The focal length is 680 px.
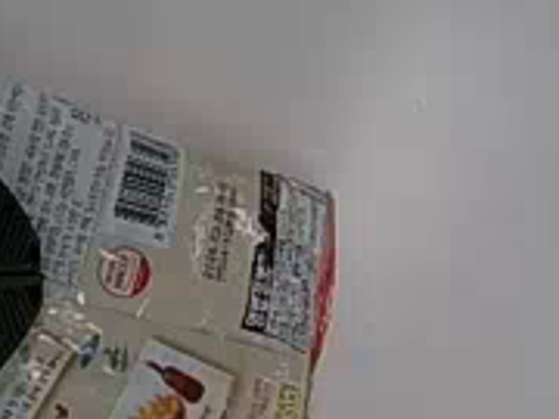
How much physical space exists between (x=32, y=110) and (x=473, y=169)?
0.230 meters

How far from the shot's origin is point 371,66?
1.082 feet

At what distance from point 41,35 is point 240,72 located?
0.270ft

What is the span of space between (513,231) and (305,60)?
0.149m

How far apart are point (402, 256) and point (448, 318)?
4.1 cm

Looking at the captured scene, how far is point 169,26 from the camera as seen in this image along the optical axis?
0.903ft

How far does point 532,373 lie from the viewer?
358mm

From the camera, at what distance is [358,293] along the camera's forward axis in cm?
30.4

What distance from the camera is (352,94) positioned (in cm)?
32.1

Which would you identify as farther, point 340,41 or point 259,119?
point 340,41

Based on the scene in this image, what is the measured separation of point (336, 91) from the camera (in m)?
0.316

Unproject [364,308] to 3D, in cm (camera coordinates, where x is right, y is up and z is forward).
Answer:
(3.8, -4.5, 30.4)

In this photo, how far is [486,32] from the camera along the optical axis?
0.378 meters

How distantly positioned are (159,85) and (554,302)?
247 millimetres

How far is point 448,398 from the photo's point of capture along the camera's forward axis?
0.324 m

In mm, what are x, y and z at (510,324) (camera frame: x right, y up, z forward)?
(121, -61, 355)

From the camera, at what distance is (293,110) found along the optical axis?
0.301m

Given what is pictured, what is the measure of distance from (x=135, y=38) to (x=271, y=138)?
69 millimetres

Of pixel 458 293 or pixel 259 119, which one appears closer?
pixel 259 119

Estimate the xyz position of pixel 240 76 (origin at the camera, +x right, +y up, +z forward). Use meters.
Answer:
(-0.017, 0.056, 0.290)
